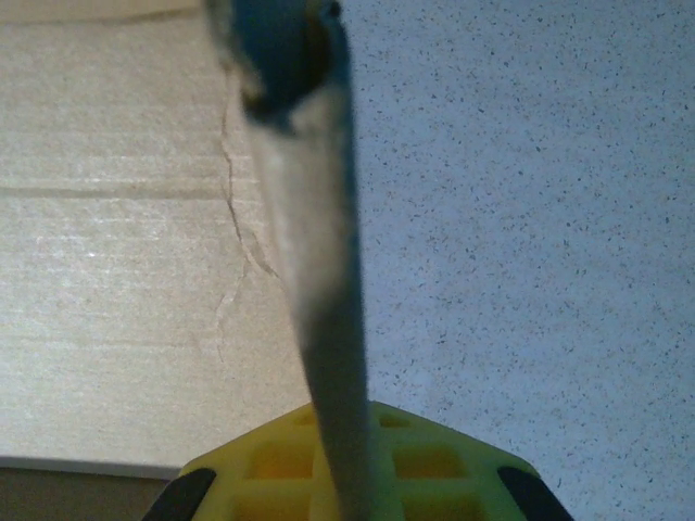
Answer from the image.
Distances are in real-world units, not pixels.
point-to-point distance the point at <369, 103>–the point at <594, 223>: 21.2 centimeters
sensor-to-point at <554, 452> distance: 33.7 centimeters
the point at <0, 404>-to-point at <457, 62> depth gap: 6.2 centimeters
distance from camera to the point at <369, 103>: 32.0 centimeters
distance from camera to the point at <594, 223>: 35.4 centimeters
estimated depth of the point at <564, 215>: 34.8 centimeters
